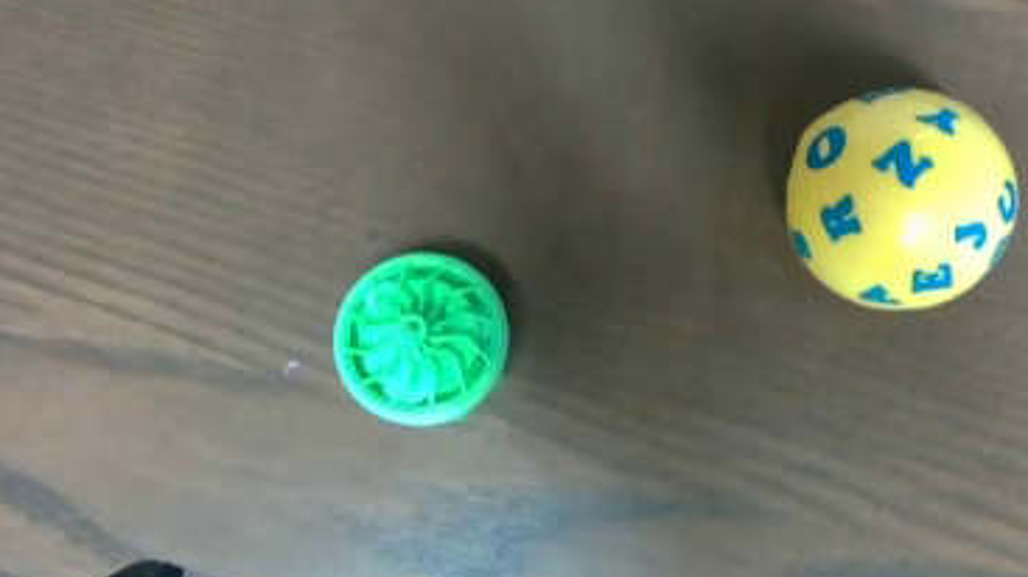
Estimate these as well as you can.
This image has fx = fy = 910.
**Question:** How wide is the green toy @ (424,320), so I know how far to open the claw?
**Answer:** approx. 5.1 cm

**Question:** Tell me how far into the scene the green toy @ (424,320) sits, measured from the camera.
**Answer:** approx. 26.8 cm

